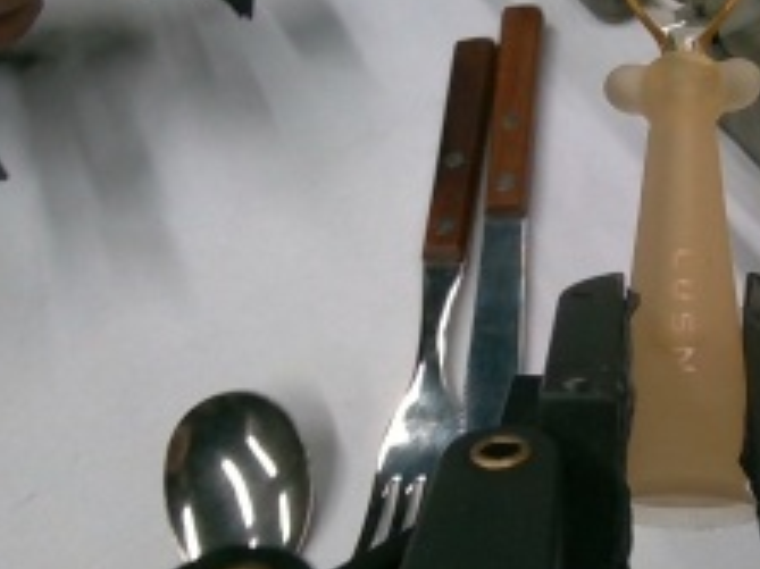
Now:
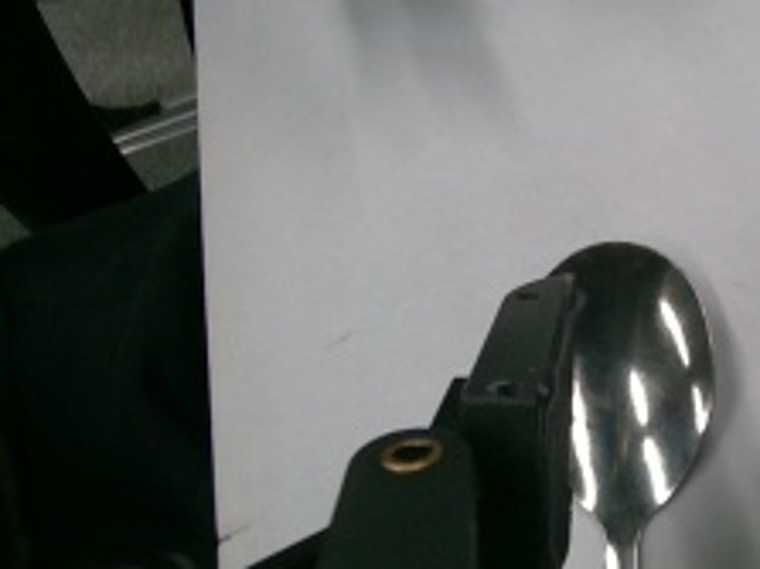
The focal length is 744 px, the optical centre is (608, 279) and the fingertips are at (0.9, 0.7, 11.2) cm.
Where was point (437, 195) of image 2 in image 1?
[117, 364]
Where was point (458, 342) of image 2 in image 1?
[126, 490]
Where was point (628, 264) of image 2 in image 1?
[244, 406]
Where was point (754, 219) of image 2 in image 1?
[362, 352]
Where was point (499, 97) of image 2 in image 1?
[173, 271]
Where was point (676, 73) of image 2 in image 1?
[313, 238]
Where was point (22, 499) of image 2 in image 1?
out of view
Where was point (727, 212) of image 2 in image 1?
[343, 349]
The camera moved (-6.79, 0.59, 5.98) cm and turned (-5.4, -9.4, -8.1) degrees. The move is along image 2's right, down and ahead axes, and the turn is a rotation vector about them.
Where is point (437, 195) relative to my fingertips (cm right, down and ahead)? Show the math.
In image 1: (117, 364)
Lens distortion: small
Without the rotation = (117, 364) rotated by (5.4, 9.4, 8.1) degrees = (275, 234)
Disparity in x = 275 - 437 = -162 px
Pixels from centre = 275 - 608 = -333 px
Depth = (focal length · move right - pixels from centre · move ahead) / disparity = (744 · (-6.79) - (-333) · 5.98) / (-162) = (-5051.76 - (-1991.34)) / (-162) = -3060.42 / (-162) = 18.9 cm
Right of the camera = (x - centre x) · depth / focal length = (437 - 608) · 18.9 / 744 = -4.3 cm
Down from the camera = (y - centre y) · depth / focal length = (195 - 279) · 18.9 / 744 = -2.1 cm
From the fingertips = (right, down, depth) - fingertips = (-4.3, -2.1, 18.9) - (0.9, 0.7, 11.2) = (-5.2, -2.8, 7.7) cm
Between the fingers? no
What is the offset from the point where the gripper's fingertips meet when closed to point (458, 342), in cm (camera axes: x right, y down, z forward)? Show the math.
In image 1: (126, 490)
Lens distortion: small
Without the rotation = (126, 490) rotated by (5.4, 9.4, 8.1) degrees = (273, 347)
Disparity in x = 273 - 458 = -185 px
Pixels from centre = 273 - 608 = -335 px
Depth = (focal length · move right - pixels from centre · move ahead) / disparity = (744 · (-6.79) - (-335) · 5.98) / (-185) = (-5051.76 - (-2003.3)) / (-185) = -3048.46 / (-185) = 16.5 cm
Right of the camera = (x - centre x) · depth / focal length = (458 - 608) · 16.5 / 744 = -3.3 cm
Down from the camera = (y - centre y) · depth / focal length = (342 - 279) · 16.5 / 744 = 1.4 cm
From the fingertips = (right, down, depth) - fingertips = (-3.3, 1.4, 16.5) - (0.9, 0.7, 11.2) = (-4.2, 0.7, 5.3) cm
Between the fingers? no
